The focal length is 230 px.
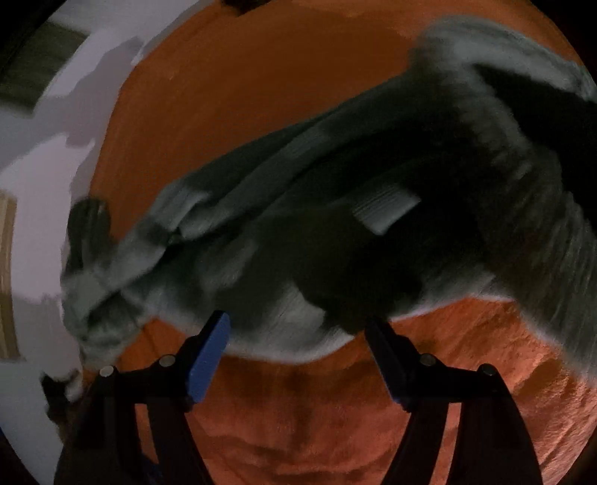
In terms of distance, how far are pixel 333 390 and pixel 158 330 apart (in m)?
0.17

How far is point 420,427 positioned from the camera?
0.04 meters

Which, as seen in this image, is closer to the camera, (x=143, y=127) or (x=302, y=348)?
(x=302, y=348)

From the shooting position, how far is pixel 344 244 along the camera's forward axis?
0.335 feet

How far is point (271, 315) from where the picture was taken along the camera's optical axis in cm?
11.1

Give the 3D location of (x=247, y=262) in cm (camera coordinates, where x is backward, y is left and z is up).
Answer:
(-12.5, 2.8, -0.6)

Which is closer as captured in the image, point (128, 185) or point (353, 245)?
point (353, 245)

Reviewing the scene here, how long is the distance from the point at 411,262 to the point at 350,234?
30 millimetres

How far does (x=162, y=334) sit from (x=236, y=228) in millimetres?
132

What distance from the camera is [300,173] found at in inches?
4.76

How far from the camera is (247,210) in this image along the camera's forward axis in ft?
0.44

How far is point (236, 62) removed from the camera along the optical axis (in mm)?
183

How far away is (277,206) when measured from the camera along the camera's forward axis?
12.6 cm

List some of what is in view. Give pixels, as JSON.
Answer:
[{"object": "pale floor", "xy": [34, 187]}]

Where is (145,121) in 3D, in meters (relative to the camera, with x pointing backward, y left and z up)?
(-0.284, 0.263, 0.224)

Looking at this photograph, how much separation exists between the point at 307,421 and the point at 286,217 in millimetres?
119

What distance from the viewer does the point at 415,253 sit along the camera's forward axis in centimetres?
9.1

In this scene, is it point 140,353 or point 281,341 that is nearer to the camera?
point 281,341
